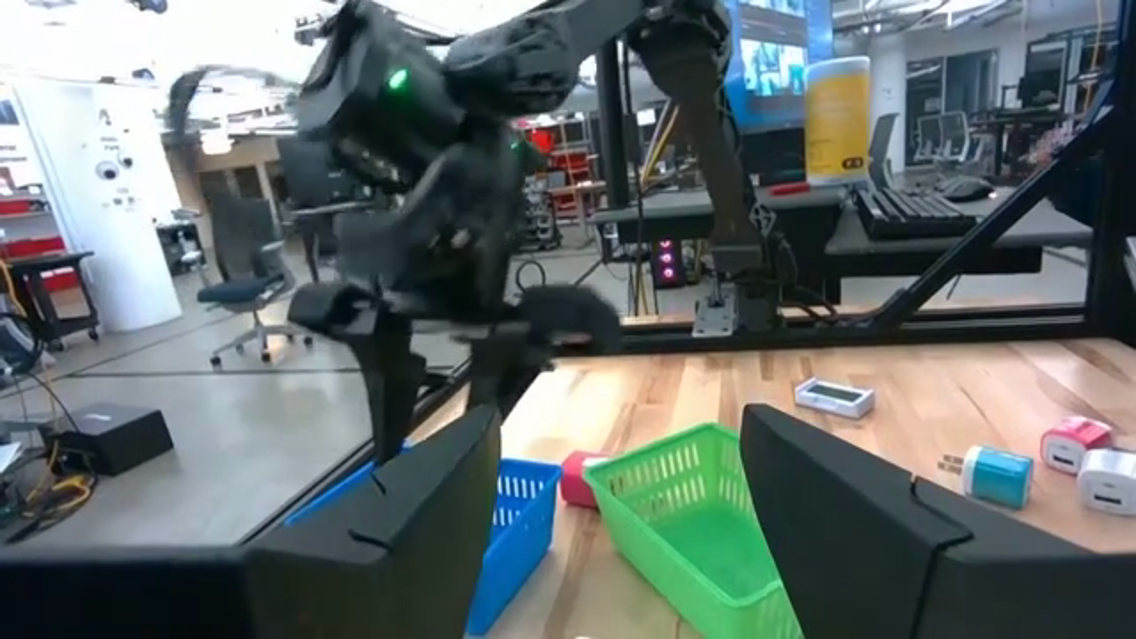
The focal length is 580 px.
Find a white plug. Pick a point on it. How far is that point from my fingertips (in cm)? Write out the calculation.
Where the fingertips would meet: at (626, 425), depth ≈ 11.0 cm
White plug: at (1106, 478), depth ≈ 35.2 cm
Forward = object depth - fingertip depth = 35.2 - 11.0 = 24.2 cm
Right of the fingertips ≈ 32.0 cm
Down from the fingertips ≈ 7.6 cm
Straight-line distance = sqrt(forward^2 + right^2 + down^2) = sqrt(24.2^2 + 32.0^2 + 7.6^2) = 40.8 cm
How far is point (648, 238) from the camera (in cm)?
111.9
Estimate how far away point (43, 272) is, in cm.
446.0
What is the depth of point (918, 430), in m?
0.478
